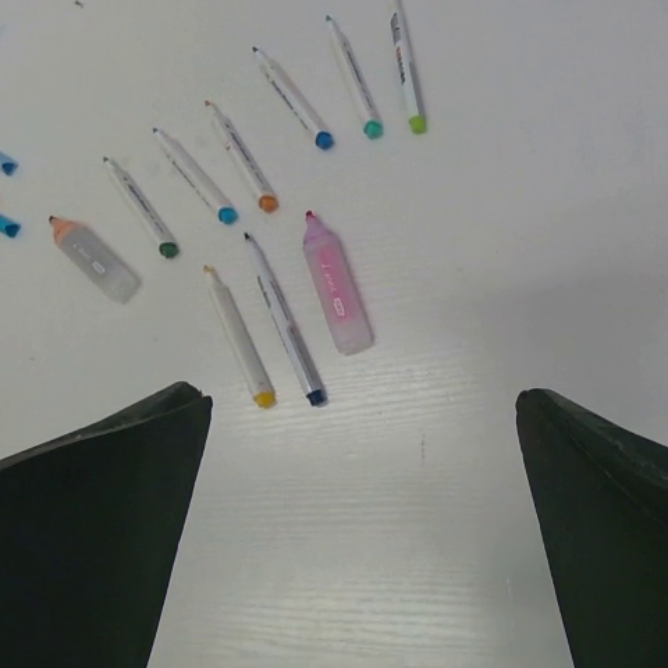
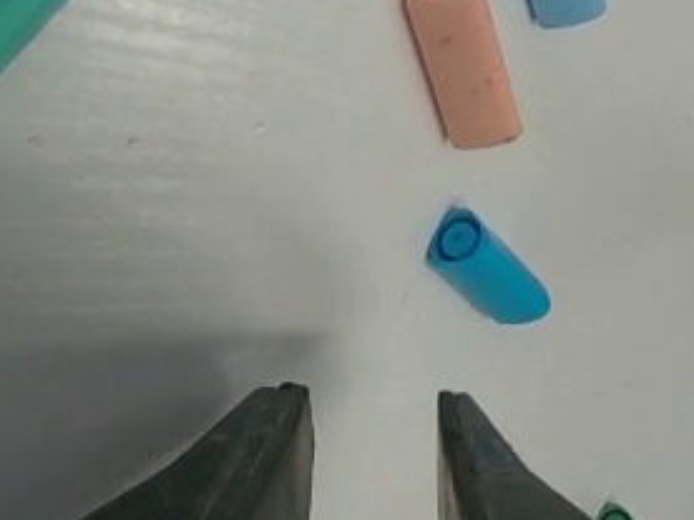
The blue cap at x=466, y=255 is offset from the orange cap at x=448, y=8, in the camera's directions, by 0.4 cm to the right, 3.7 cm down and 2.5 cm forward.
